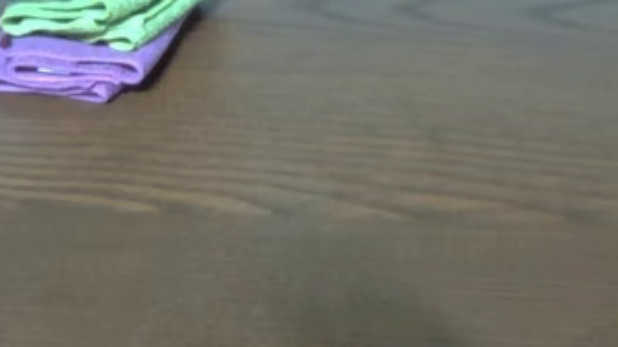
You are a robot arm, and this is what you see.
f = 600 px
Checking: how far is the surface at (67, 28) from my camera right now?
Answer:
about 0.404 metres
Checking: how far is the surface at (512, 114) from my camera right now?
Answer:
about 0.396 metres
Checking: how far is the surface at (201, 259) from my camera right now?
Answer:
about 0.306 metres
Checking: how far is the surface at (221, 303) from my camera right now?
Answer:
about 0.285 metres
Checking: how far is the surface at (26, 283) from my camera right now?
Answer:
about 0.296 metres
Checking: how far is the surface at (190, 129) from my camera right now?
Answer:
about 0.389 metres
